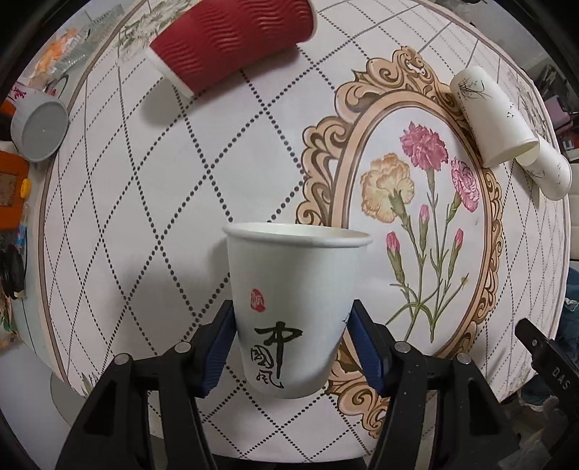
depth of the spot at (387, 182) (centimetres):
14.6
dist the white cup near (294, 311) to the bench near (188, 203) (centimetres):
11.1
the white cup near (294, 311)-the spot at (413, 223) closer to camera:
white cup near (294, 311)
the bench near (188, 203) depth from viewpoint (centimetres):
14.3
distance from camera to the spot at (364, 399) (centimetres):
15.0
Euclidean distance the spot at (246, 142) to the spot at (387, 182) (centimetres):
10.4
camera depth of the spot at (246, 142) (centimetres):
14.3
